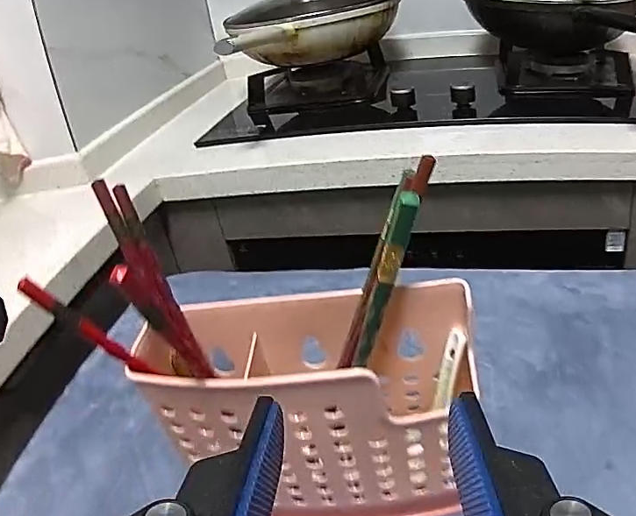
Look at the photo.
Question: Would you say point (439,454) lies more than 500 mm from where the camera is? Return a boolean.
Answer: false

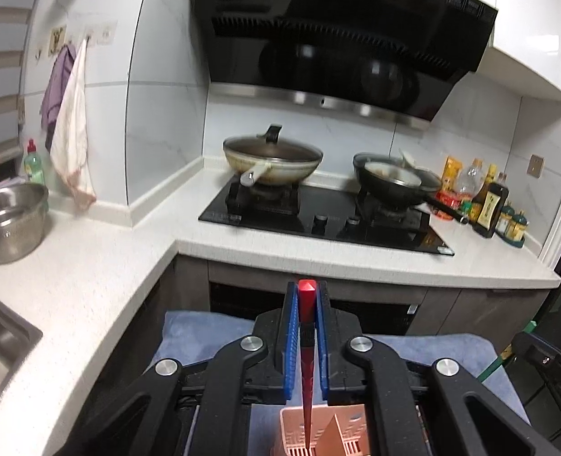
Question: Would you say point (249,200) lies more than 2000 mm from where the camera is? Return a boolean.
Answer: false

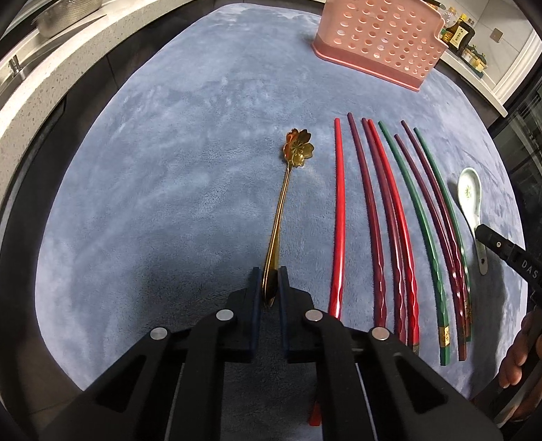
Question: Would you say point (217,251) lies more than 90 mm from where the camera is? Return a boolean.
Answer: true

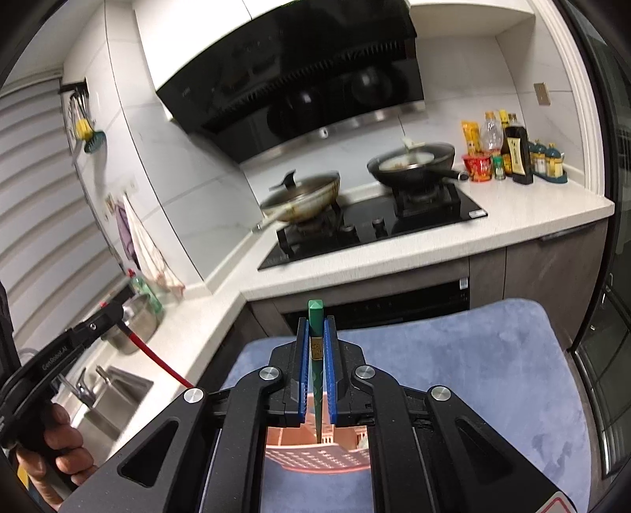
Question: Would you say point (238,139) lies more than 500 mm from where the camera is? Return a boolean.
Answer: true

